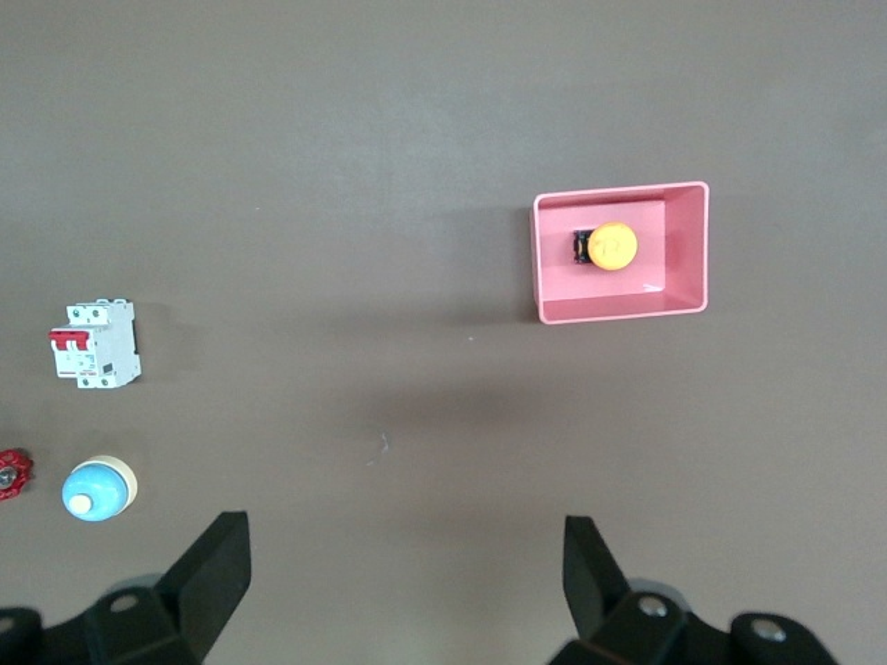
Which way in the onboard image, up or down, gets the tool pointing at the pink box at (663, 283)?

In the picture, up.

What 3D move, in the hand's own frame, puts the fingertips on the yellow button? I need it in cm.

The yellow button is 14.8cm to the right, 10.3cm up and 27.9cm forward.

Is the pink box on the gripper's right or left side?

Right!

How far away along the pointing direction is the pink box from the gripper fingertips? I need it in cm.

Looks like 36.3cm.

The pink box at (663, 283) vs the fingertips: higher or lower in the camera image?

The pink box at (663, 283) is higher in the camera image.

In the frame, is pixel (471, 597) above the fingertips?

No.

